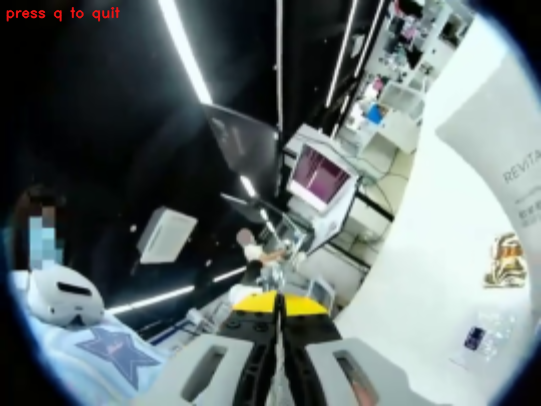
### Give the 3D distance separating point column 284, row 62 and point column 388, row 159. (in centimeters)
about 269 cm

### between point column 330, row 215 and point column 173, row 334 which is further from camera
point column 173, row 334

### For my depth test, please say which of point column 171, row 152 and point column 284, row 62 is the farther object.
point column 284, row 62

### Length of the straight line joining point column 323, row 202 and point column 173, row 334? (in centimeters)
about 535 cm

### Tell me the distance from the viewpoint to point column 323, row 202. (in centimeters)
about 82 cm

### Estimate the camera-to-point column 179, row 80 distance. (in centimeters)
about 133 cm

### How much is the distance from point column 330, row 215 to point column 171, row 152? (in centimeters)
about 217 cm

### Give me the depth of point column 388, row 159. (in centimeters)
about 283 cm

